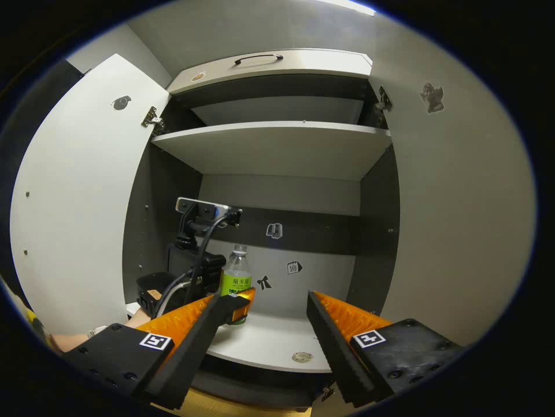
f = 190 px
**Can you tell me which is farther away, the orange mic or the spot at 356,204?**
Not in the image

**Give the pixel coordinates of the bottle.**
236,277

